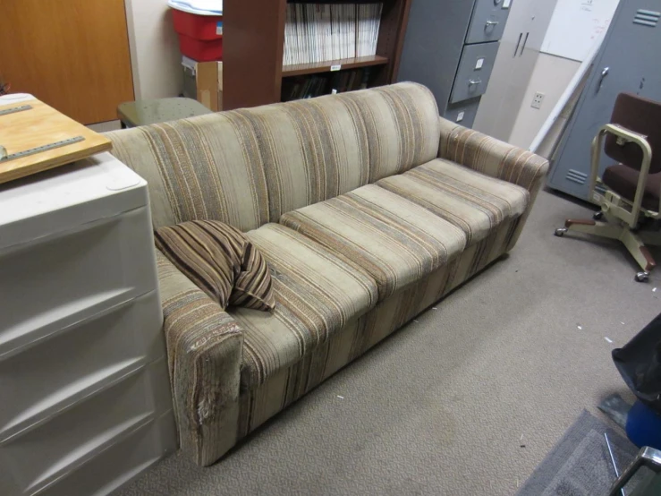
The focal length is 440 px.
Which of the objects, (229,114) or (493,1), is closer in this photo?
(229,114)

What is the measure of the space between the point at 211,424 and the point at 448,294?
1378 mm

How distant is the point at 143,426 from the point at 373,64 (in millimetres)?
2200

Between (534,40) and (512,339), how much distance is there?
7.49 feet

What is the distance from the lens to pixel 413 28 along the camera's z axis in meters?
2.47

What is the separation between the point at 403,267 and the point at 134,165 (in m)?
0.94

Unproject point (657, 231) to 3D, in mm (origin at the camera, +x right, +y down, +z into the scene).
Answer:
(2010, -102, 2707)

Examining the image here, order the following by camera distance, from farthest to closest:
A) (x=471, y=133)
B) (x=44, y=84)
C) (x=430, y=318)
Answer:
1. (x=44, y=84)
2. (x=471, y=133)
3. (x=430, y=318)

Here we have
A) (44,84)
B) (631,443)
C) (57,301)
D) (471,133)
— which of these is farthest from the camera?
(44,84)

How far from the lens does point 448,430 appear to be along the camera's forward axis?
1.52 meters

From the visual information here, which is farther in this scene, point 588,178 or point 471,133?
point 588,178

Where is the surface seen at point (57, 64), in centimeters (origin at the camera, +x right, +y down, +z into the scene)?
(-178, -119, 288)

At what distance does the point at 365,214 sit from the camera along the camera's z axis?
1.84m

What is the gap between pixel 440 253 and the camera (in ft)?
5.59

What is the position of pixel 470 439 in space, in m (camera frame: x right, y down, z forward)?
(0.47, 0.65, 1.50)

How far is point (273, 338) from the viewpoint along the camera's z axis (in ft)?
3.94

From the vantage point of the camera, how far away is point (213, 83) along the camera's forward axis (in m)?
2.99

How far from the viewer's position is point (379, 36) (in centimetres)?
254

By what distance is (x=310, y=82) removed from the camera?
236cm

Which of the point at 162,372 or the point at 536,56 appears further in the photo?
the point at 536,56

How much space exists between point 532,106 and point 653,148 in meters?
1.52

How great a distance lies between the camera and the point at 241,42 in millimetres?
2066

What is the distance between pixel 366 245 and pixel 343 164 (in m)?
0.49
